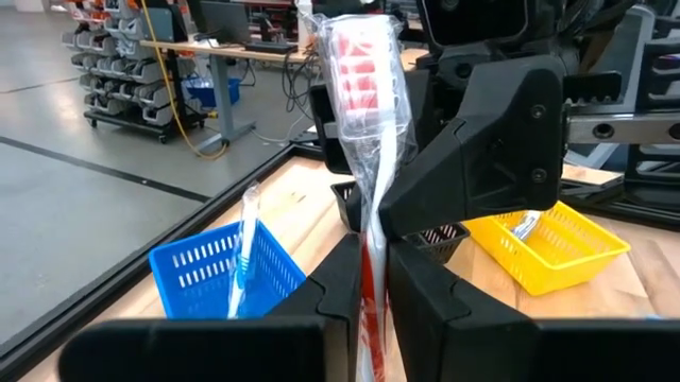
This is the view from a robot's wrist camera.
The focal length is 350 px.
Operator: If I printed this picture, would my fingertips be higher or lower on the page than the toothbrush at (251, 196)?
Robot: lower
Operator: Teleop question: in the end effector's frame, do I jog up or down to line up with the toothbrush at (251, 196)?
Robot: down
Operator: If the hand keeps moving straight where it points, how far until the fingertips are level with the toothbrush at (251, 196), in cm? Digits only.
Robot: 25.4
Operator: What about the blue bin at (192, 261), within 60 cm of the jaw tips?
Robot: yes
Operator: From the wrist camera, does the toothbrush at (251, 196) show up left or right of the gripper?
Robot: left
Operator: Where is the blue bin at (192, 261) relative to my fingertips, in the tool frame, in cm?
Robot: left: 16.6; down: 13.1; forward: 21.3
